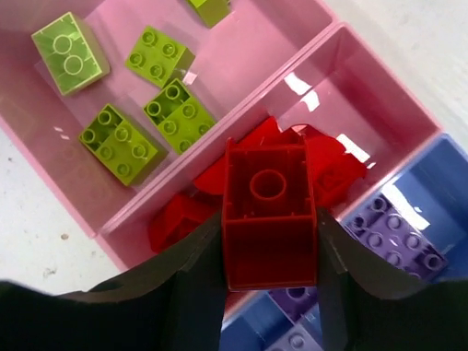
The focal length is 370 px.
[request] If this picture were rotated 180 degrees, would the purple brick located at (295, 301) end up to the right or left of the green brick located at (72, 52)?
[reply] left
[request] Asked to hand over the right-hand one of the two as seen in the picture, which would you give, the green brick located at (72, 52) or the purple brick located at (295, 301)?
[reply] the purple brick
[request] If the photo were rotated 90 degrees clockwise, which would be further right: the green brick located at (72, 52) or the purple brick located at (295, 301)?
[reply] the green brick
